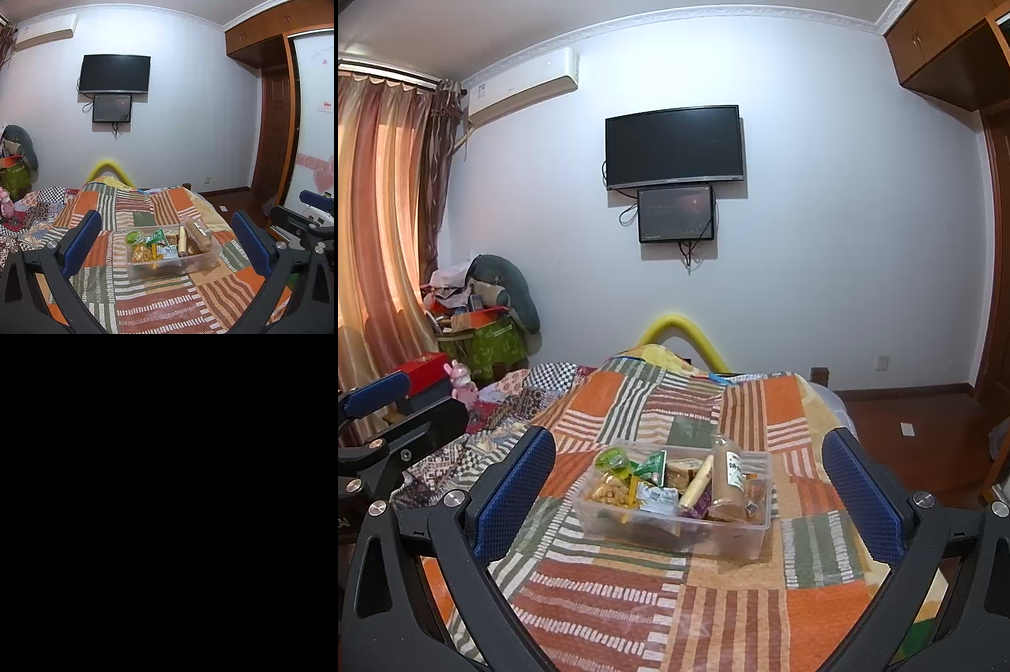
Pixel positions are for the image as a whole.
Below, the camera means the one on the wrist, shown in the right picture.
distance from point (x=555, y=338) to the snack bin at (x=749, y=538) is roughly 73.2 inches
The depth of the snack bin at (x=749, y=538) is 12.5 inches.
The distance between the lens and point (x=516, y=560) is 12.7 inches.
Point (x=857, y=299) lies at roughly 62.3 inches from the camera.
Taking depth into account, point (x=849, y=99) and point (x=516, y=560) are 88.7 inches apart.
